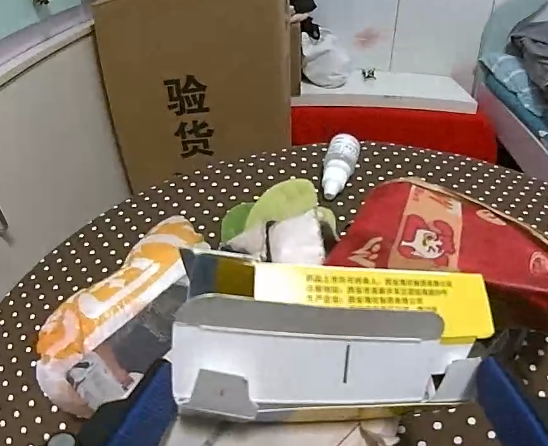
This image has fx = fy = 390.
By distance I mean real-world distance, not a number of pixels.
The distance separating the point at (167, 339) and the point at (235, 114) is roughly 855 millimetres.
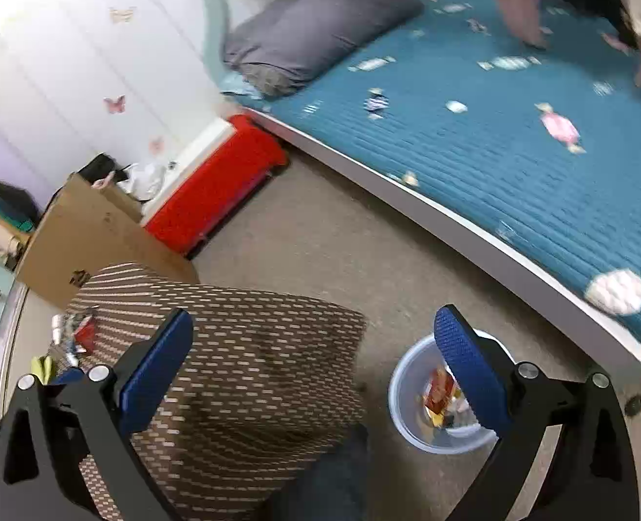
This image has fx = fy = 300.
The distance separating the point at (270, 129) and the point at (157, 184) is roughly 674 millimetres.
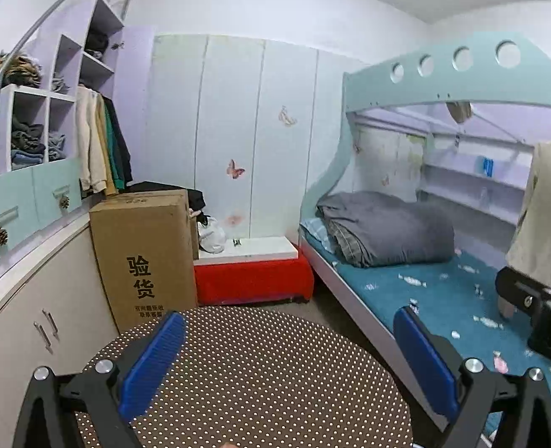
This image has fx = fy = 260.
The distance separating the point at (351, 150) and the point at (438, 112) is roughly 966 millimetres.
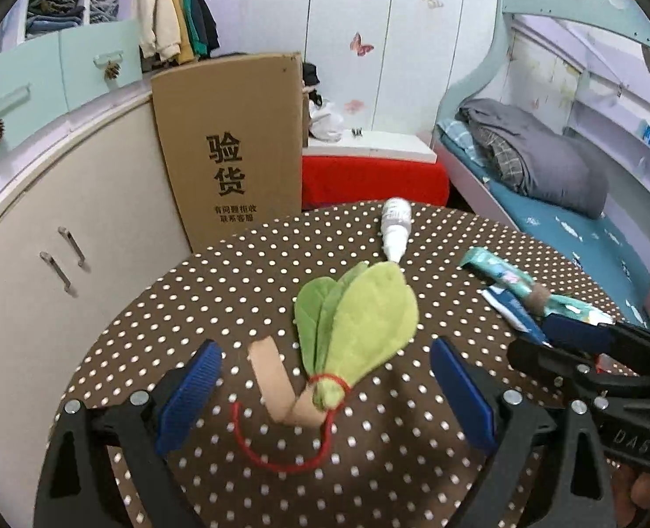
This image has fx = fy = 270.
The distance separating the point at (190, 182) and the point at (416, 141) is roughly 1166 millimetres.
